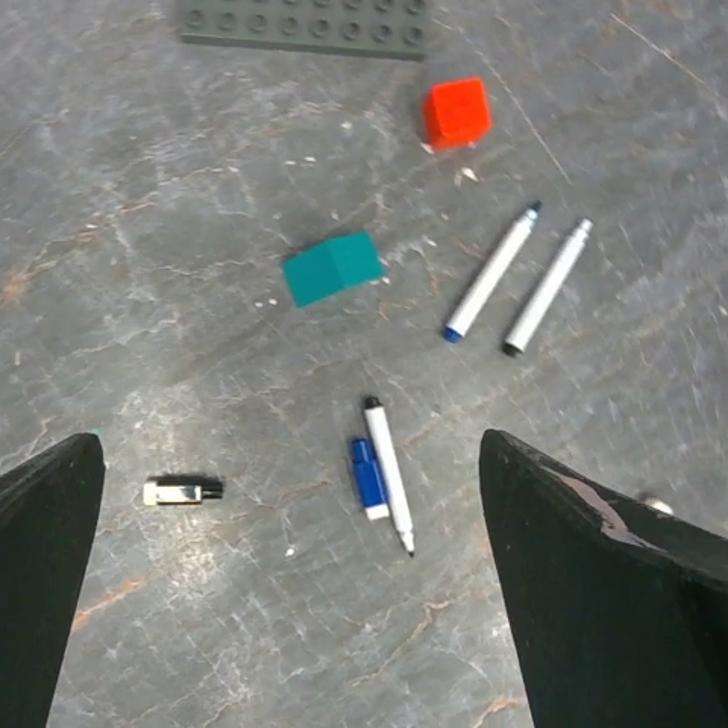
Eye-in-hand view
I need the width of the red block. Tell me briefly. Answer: About 0.030 m, judging by the image.
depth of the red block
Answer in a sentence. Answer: That's 0.321 m.
